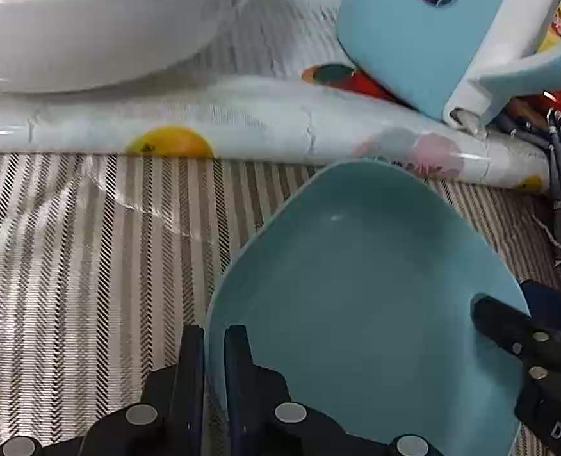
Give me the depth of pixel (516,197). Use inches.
10.2
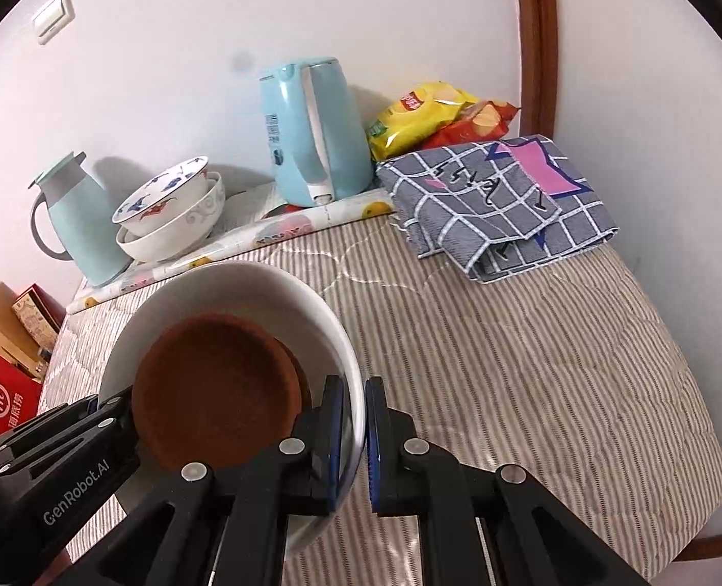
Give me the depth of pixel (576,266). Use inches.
11.8
